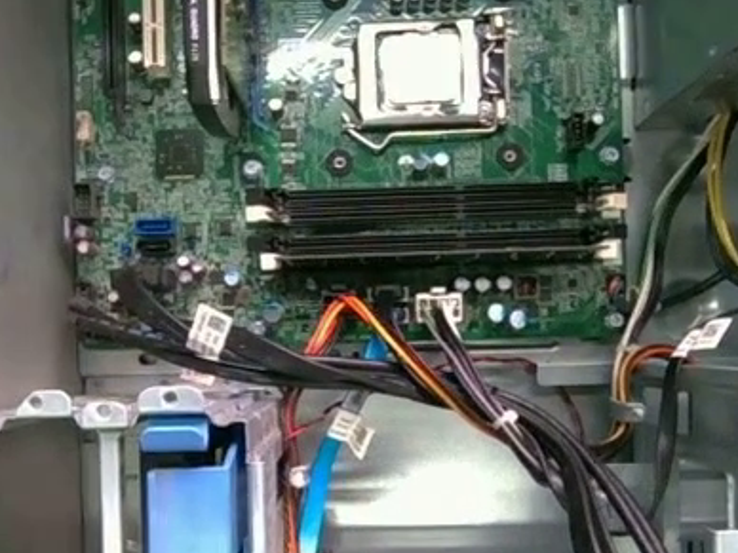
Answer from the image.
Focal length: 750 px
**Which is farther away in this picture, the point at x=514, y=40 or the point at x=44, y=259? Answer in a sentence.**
Between the point at x=44, y=259 and the point at x=514, y=40, the one that lies farther from the camera is the point at x=514, y=40.

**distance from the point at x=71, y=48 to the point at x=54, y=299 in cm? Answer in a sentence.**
The distance of the point at x=71, y=48 from the point at x=54, y=299 is about 11.9 cm.

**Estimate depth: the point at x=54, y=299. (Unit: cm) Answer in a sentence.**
In this image, the depth of the point at x=54, y=299 is roughly 30.5 cm.

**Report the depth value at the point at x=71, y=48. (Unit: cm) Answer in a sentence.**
The photo places the point at x=71, y=48 at a depth of 34.3 cm.

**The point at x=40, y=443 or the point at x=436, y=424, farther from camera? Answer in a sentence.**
Comparing the point at x=436, y=424 and the point at x=40, y=443, the more distant object is the point at x=436, y=424.

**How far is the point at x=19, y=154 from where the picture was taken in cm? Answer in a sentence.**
Looking through the camera, the point at x=19, y=154 is about 28.0 cm away.

